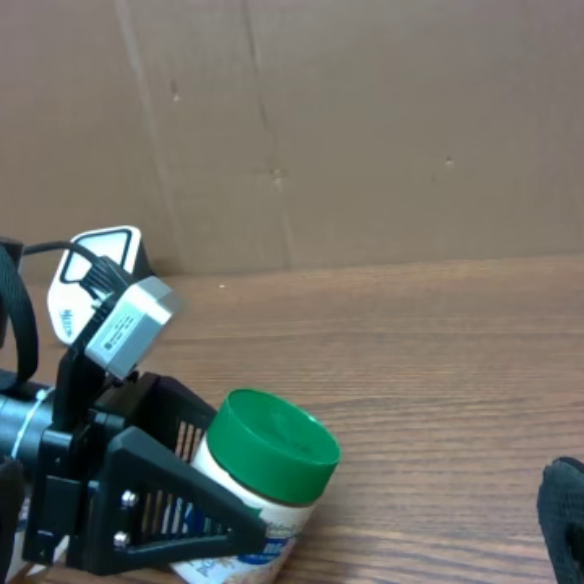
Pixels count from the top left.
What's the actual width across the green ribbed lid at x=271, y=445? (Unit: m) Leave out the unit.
0.061
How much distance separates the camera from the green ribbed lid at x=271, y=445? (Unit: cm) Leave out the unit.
23.8
